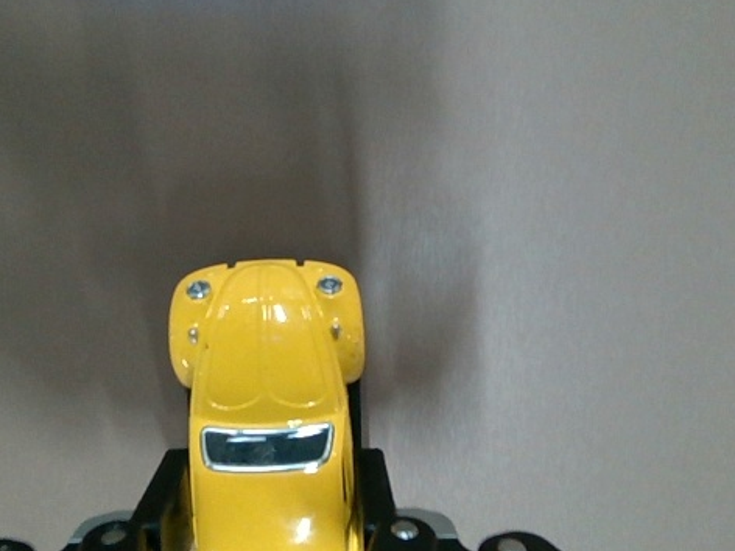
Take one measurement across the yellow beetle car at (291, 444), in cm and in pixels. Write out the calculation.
Actual size: about 3.6 cm
Edges: (189, 444), (352, 444)
Size in the image = 352 - 189 = 163 px
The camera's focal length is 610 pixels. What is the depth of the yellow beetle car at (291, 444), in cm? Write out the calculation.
Depth = focal length * actual size / size in the image = 610 * 3.6 / 163 = 13.5 cm
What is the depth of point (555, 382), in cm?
16.6
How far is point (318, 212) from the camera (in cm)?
15.7
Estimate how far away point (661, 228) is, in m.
0.158
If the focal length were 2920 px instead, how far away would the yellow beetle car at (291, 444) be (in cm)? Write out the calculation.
Depth = focal length * actual size / size in the image = 2920 * 3.6 / 163 = 64.5 cm
